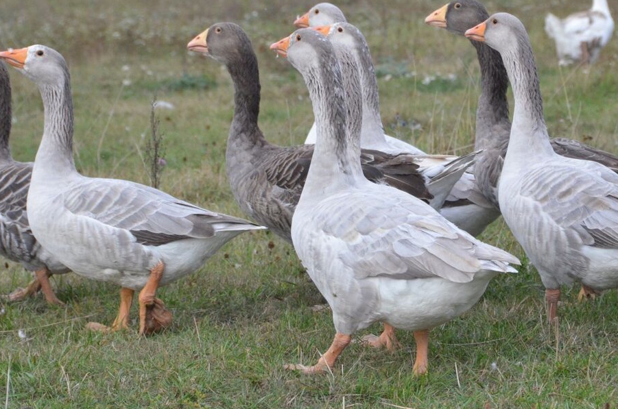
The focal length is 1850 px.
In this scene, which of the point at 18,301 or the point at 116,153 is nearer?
the point at 18,301

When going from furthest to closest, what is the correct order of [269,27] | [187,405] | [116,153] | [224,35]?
[269,27]
[116,153]
[224,35]
[187,405]

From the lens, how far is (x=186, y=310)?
37.7 ft

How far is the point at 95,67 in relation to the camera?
1047 inches

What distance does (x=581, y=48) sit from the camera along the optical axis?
2468 centimetres

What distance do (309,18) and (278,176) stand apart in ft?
12.6

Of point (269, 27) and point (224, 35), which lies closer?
point (224, 35)

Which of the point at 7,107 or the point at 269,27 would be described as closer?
the point at 7,107

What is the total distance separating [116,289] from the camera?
1243cm

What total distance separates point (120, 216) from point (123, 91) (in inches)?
527

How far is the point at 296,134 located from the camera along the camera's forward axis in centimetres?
1831

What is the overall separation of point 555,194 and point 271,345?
1.71 m

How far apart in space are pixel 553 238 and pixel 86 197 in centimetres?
278

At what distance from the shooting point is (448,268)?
800 cm

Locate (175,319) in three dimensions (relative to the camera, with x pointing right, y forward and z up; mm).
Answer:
(-799, 11115, -692)

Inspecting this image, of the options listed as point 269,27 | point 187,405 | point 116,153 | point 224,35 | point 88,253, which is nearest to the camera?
point 187,405

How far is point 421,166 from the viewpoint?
10.9 metres

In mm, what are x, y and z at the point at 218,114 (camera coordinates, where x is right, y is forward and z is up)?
(-1050, 21424, 1050)

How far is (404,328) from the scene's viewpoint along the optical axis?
8.77 m

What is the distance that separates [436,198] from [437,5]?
25.4 metres

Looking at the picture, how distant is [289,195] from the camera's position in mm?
11381

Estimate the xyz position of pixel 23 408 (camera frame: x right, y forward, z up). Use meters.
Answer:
(-1.27, 8.27, -0.91)

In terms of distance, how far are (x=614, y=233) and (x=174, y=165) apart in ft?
29.1
